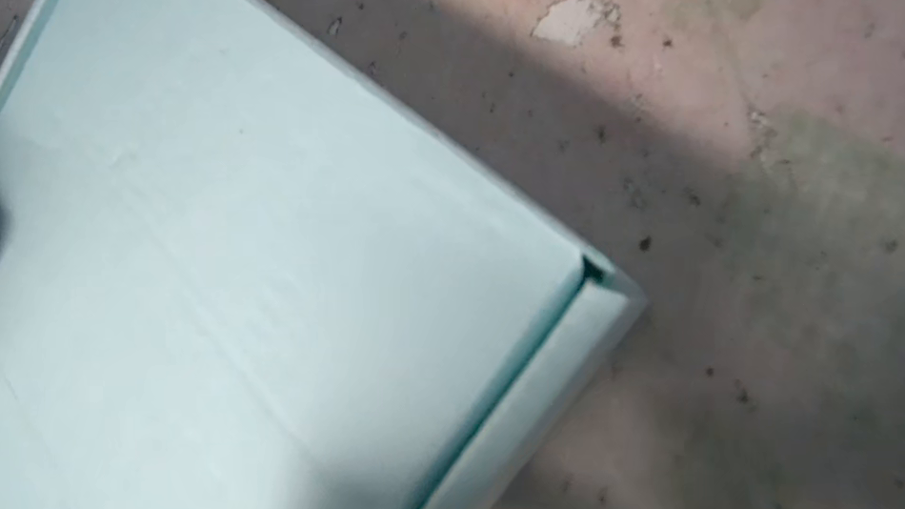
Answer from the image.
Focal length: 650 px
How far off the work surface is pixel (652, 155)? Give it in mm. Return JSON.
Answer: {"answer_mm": 0}
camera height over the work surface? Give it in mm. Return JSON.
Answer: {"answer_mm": 137}
